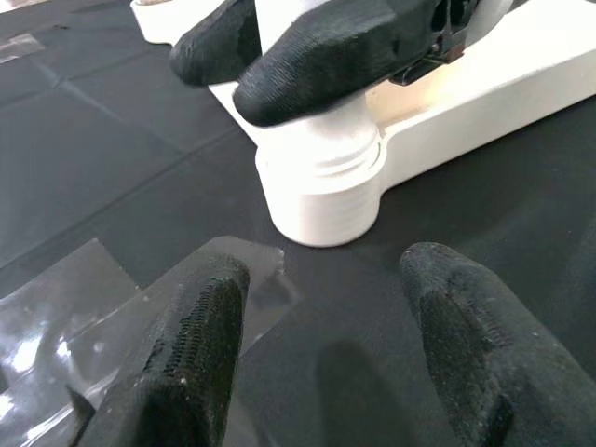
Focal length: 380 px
1. How far back from the lens is pixel (x=27, y=310), in inches? A rough figure will do.
7 inches
2. Tell me the distance between the camera and pixel (x=280, y=88). (in inches) A rough figure will do.
4 inches
3. State how much farther from the camera pixel (x=562, y=134) is than pixel (x=509, y=223). (in inches) A rough figure will do.
2 inches
4. Please give distance of pixel (x=13, y=156) from pixel (x=100, y=360). (in inches) A rough figure will do.
8 inches
5. What depth would a depth sensor at the camera report for pixel (x=13, y=156), in inches? A rough figure will do.
10 inches
6. Which one is more in the foreground, pixel (x=100, y=360) or pixel (x=409, y=182)?
Pixel (x=100, y=360)
7. Judging from the image, how far is pixel (x=509, y=223) from pixel (x=562, y=134), in inches? A rough figure will do.
4 inches
